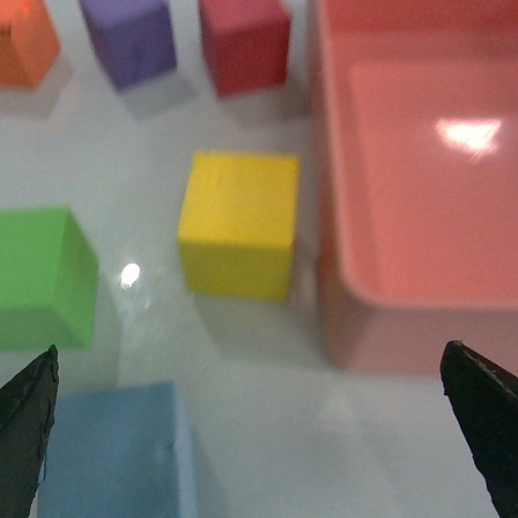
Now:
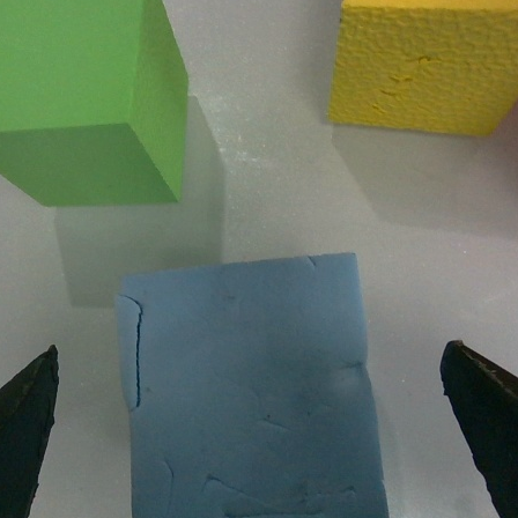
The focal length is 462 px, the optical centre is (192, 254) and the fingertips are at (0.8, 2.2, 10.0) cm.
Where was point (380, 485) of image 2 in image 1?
[179, 516]
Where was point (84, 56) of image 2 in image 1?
[26, 264]
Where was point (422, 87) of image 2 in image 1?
[236, 276]
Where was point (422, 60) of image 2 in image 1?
[229, 264]
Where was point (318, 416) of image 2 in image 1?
[147, 478]
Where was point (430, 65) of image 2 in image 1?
[235, 266]
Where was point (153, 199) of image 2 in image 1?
[69, 347]
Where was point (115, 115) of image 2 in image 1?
[42, 300]
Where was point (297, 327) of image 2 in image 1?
[138, 428]
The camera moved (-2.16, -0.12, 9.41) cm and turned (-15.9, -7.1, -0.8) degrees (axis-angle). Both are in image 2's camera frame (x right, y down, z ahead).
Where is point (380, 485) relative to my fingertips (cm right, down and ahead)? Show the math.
Match in image 1: (179, 516)
Lens distortion: small
Corrected for the turn = (179, 516) rotated by (15.9, 7.1, 0.8) degrees = (233, 367)
Disparity in x = 233 - 380 = -147 px
Pixels from centre = 233 - 192 = 41 px
Depth = (focal length * move right - pixels from centre * move ahead) / disparity = (462 * (-2.16) - 41 * 9.41) / (-147) = (-997.92 - 385.81) / (-147) = -1383.73 / (-147) = 9.4 cm
Right of the camera = (x - centre x) * depth / focal length = (380 - 192) * 9.4 / 462 = 3.8 cm
Down from the camera = (y - centre y) * depth / focal length = (485 - 254) * 9.4 / 462 = 4.7 cm
Offset = (right, down, depth) - fingertips = (3.8, 4.7, 9.4) - (0.8, 2.2, 10.0) = (3.0, 2.5, -0.6) cm
Is that point where the fingertips would close? maybe
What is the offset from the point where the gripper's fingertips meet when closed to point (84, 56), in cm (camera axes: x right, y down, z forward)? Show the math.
Match in image 1: (26, 264)
Lens distortion: small
Corrected for the turn = (26, 264) rotated by (15.9, 7.1, 0.8) degrees = (85, 133)
Disparity in y = 133 - 56 = 77 px
Pixels from centre = 133 - 254 = -121 px
Depth = (focal length * move down - pixels from centre * move ahead) / disparity = (462 * (-0.12) - (-121) * 9.41) / 77 = (-55.44 - (-1138.61)) / 77 = 1083.17 / 77 = 14.1 cm
Right of the camera = (x - centre x) * depth / focal length = (84 - 192) * 14.1 / 462 = -3.3 cm
Down from the camera = (y - centre y) * depth / focal length = (56 - 254) * 14.1 / 462 = -6.0 cm
Offset = (right, down, depth) - fingertips = (-3.3, -6.0, 14.1) - (0.8, 2.2, 10.0) = (-4.1, -8.2, 4.1) cm
Is that point where the fingertips would close? no
